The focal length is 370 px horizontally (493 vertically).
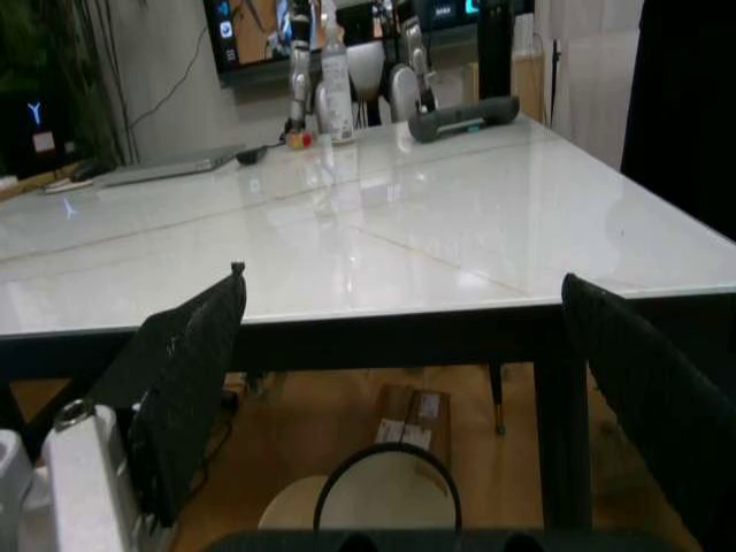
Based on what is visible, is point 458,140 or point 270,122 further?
point 270,122

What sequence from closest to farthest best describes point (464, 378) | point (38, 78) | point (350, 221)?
point (350, 221) < point (464, 378) < point (38, 78)

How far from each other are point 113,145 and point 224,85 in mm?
882

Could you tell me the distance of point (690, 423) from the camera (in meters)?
0.08

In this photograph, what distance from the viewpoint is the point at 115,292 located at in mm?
366

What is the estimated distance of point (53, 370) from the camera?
34.5cm

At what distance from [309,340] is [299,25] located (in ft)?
3.21

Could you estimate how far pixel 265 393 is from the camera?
1.54 meters

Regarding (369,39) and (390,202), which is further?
(369,39)

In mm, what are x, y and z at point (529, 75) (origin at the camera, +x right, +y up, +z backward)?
(921, 843, -2073)

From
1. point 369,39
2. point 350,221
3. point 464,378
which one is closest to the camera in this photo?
point 350,221

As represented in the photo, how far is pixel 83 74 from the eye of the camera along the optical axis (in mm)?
2387

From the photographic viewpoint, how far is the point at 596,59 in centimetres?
153.2

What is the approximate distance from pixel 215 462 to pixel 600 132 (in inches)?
70.02

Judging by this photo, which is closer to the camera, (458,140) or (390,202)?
(390,202)

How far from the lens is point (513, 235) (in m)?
0.33

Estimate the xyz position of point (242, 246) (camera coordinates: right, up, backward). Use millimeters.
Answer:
(-137, 24, -412)

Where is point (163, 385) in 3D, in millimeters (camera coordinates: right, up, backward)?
(-41, -17, -75)

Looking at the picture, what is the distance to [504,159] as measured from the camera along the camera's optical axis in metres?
0.53

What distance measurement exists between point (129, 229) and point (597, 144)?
1.71m

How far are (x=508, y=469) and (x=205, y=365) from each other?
1196 millimetres

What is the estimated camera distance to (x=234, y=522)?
109.7 centimetres

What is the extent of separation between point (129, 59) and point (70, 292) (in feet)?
9.48
